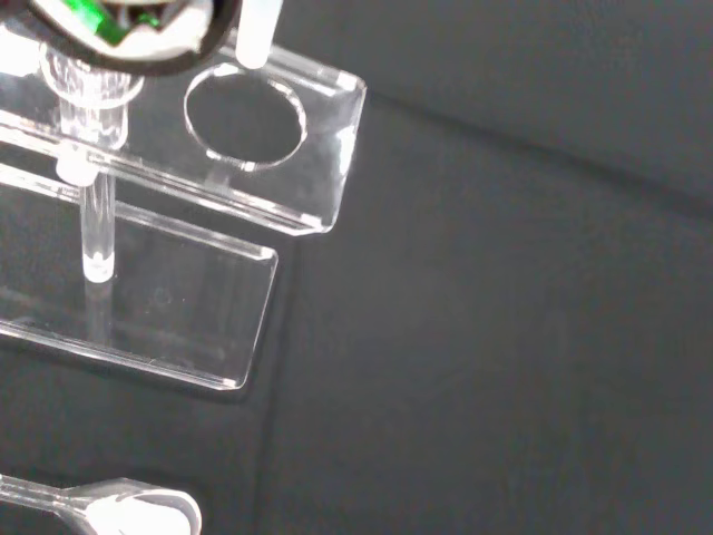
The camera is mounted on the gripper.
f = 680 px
Along the camera's viewing axis, the spot at pixel [98, 73] is 24.9 cm out.
Of the pair the spot at pixel [30, 183] and the spot at pixel [285, 22], the one farther out is the spot at pixel [285, 22].
In camera coordinates, the spot at pixel [529, 408] has a depth of 47.7 cm.
distance from the spot at pixel [285, 22] to the spot at pixel [521, 85] is roughly 21.9 cm
